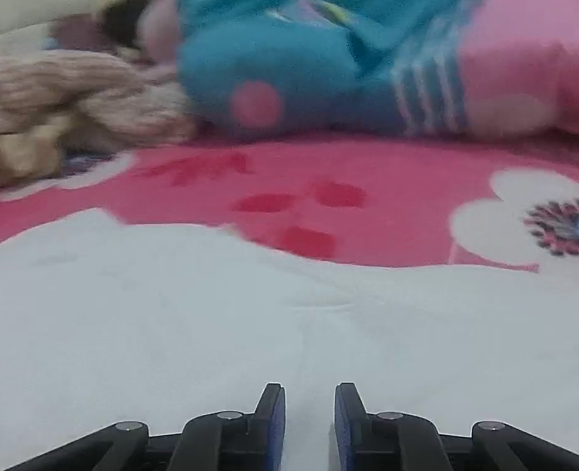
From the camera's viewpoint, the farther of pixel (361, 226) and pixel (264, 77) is pixel (264, 77).
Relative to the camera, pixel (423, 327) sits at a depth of 21 cm.
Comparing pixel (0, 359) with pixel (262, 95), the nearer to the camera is pixel (0, 359).
